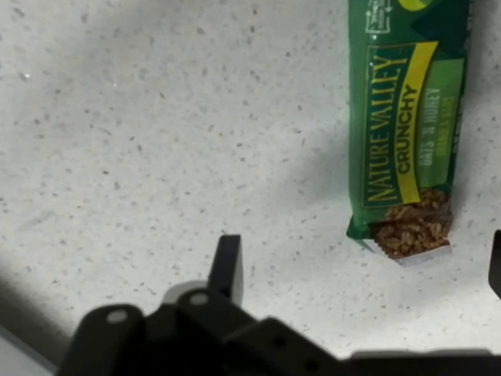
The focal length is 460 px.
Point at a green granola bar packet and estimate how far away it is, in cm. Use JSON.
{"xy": [409, 8], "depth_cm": 15.4}
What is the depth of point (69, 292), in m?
0.225
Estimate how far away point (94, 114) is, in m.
0.181
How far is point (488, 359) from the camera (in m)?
0.092
